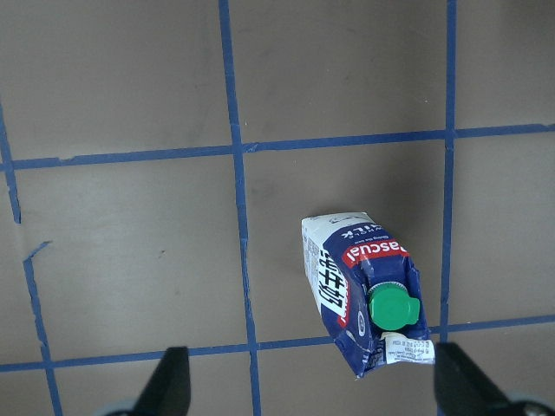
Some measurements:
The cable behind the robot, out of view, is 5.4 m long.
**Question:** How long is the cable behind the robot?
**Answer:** The cable behind the robot is 5.4 m long.

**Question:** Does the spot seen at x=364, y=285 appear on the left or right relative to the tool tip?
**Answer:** Right, judging by the image.

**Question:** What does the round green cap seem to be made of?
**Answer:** The green cap seems to be made of plastic.

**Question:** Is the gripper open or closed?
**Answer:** The gripper looks open, with its two dark fingertips far apart.

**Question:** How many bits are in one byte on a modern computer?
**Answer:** Eight bits

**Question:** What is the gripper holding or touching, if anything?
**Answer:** The gripper doesn't appear to be holding anything.

